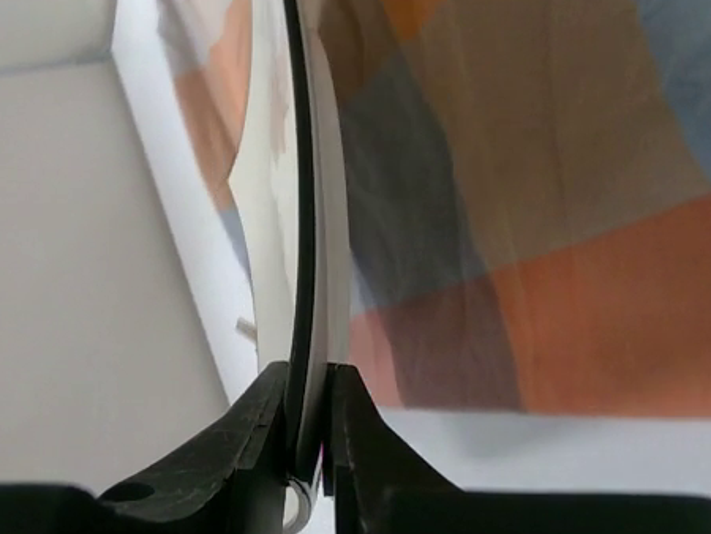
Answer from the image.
(1) Compared to the spot at [212, 138], how much farther from the lens is the spot at [131, 285], in m?
Solution: 0.323 meters
(2) Compared to the spot at [536, 198], how much farther from the lens is the spot at [283, 188], in m?
Solution: 0.034 meters
(3) Compared to the spot at [647, 400], how much farther from the lens is the spot at [117, 310], in m?
Solution: 0.564 meters
(4) is the spot at [112, 122] further away than 0.4 meters from cam
(Y/N)
Solution: Y
